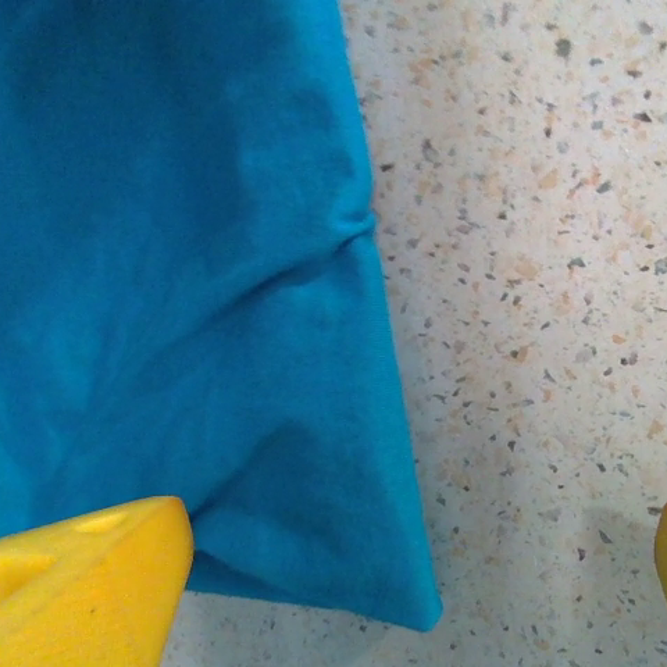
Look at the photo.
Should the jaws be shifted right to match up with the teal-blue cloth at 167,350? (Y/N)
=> N
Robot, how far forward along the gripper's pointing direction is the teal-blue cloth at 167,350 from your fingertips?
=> 0.071 m
